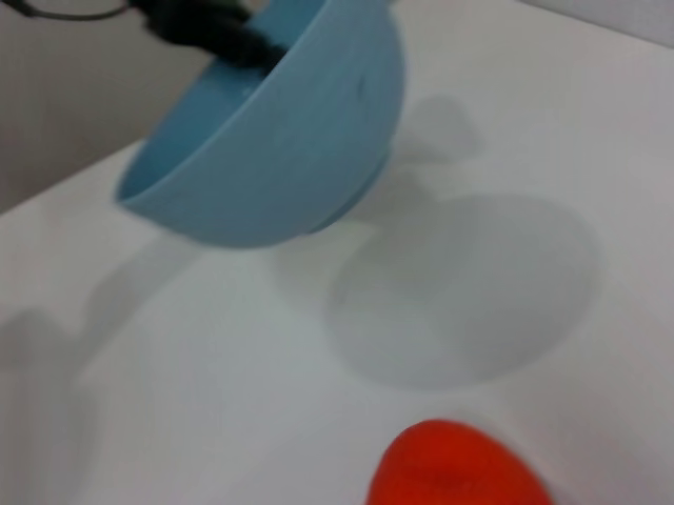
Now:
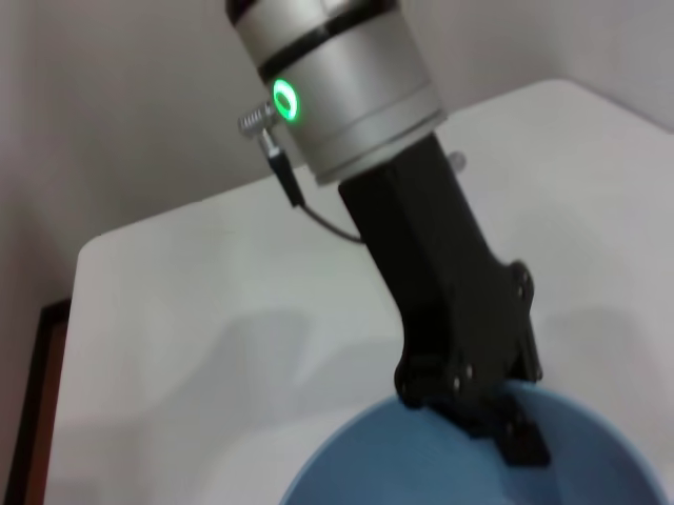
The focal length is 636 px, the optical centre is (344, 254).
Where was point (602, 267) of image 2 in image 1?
[489, 148]
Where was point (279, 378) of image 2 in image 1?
[169, 327]
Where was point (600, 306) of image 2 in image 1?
[488, 187]
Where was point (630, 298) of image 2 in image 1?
[517, 172]
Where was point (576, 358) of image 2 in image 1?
[466, 243]
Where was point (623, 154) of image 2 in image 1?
[505, 31]
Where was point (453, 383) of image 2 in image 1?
moved
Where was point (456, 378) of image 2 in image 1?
moved
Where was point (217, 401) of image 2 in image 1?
[105, 364]
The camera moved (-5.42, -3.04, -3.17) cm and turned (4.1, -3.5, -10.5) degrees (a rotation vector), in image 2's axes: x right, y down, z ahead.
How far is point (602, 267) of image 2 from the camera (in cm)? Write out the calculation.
Same point in image 1: (489, 148)
Lens distortion: small
Without the rotation = (489, 148) rotated by (-4.1, 3.5, 10.5) degrees = (542, 225)
Parallax in x = 542 - 602 = -60 px
Pixels from centre = 542 - 344 = 198 px
Depth = (focal length * move right - pixels from centre * move ahead) / parallax = (636 * (-5.42) - 198 * (-3.17)) / (-60) = (-3447.12 - (-627.66)) / (-60) = -2819.46 / (-60) = 47.0 cm
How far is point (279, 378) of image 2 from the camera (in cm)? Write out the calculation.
Same point in image 1: (169, 327)
Lens distortion: small
Without the rotation = (169, 327) rotated by (-4.1, 3.5, 10.5) degrees = (194, 342)
Parallax in x = 194 - 279 = -85 px
Pixels from centre = 194 - 344 = -150 px
Depth = (focal length * move right - pixels from centre * move ahead) / parallax = (636 * (-5.42) - (-150) * (-3.17)) / (-85) = (-3447.12 - 475.5) / (-85) = -3922.62 / (-85) = 46.1 cm
